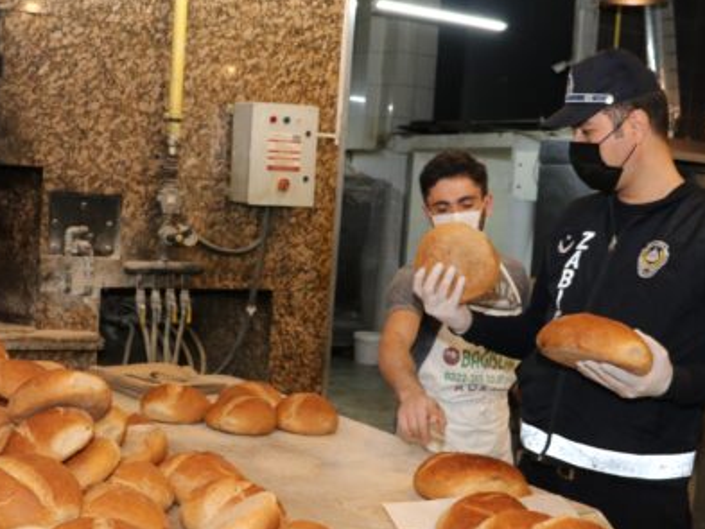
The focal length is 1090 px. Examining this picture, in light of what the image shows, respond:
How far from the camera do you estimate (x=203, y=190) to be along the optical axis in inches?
187

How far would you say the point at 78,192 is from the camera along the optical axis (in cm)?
444

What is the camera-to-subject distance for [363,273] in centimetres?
1136

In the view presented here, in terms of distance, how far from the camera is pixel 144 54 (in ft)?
14.9

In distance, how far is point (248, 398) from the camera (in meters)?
2.54

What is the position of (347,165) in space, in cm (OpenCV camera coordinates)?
(-6, -101, 1128)

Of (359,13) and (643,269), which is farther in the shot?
(359,13)

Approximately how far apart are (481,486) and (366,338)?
8.56 metres

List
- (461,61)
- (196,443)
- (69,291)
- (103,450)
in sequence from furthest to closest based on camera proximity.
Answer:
(461,61)
(69,291)
(196,443)
(103,450)

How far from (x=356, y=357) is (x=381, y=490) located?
8.81 metres

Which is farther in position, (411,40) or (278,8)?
(411,40)

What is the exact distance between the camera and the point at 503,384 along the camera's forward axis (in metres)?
3.64

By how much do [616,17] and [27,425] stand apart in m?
7.72

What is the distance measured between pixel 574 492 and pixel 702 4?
7534mm

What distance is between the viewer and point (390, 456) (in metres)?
2.44

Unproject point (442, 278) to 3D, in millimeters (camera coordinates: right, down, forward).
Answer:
(207, 35, 2587)

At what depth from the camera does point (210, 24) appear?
4677 mm

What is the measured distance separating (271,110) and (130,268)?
0.90 m

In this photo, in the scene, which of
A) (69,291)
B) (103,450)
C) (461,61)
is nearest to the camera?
(103,450)

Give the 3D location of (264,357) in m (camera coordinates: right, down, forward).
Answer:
(-0.41, 0.43, 5.04)

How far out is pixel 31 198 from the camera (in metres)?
4.44

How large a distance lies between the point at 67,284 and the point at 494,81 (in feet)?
23.3
